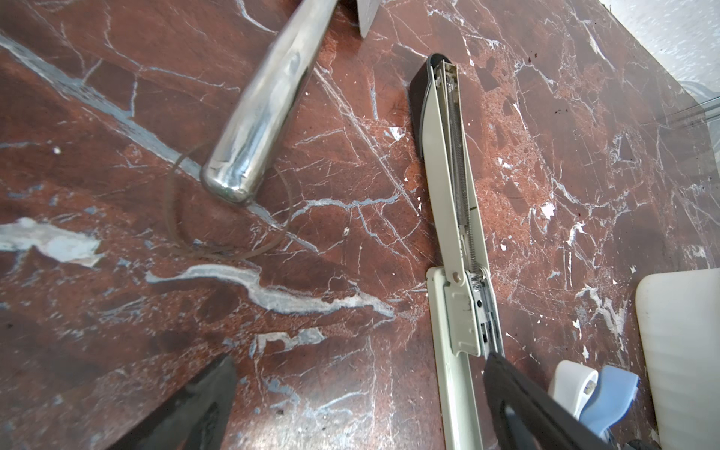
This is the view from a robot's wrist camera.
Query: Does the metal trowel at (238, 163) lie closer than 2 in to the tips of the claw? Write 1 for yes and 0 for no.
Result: 0
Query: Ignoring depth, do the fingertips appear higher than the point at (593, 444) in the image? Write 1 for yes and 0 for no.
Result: 1
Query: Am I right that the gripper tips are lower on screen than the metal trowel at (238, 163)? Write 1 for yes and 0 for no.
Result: 1
